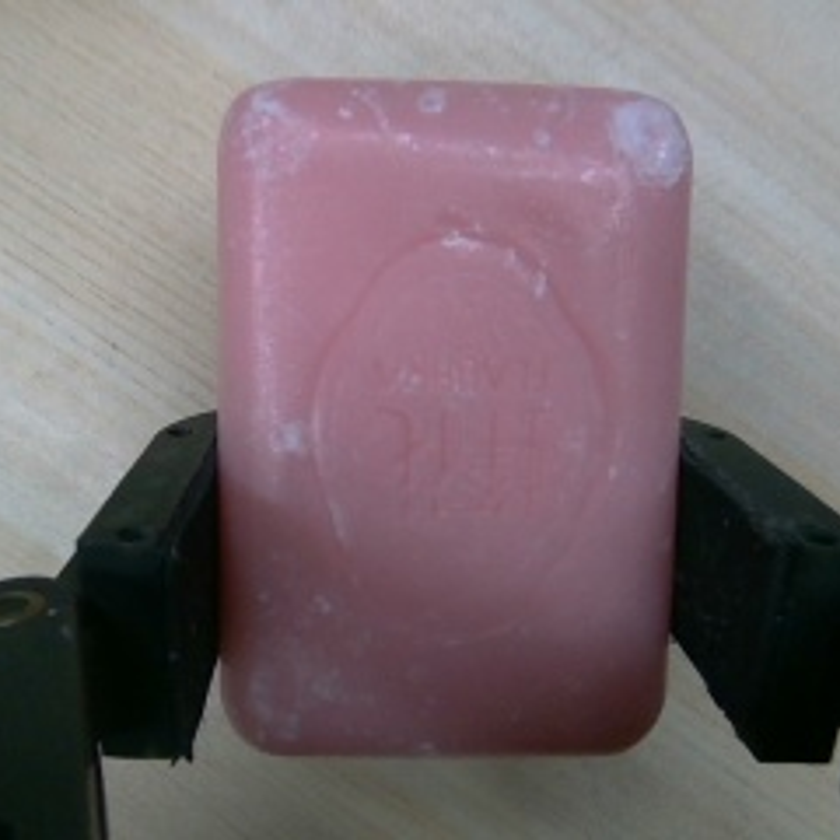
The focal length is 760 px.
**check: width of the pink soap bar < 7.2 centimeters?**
Yes

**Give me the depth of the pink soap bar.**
About 7.7 centimeters

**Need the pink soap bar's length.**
About 7.1 centimeters

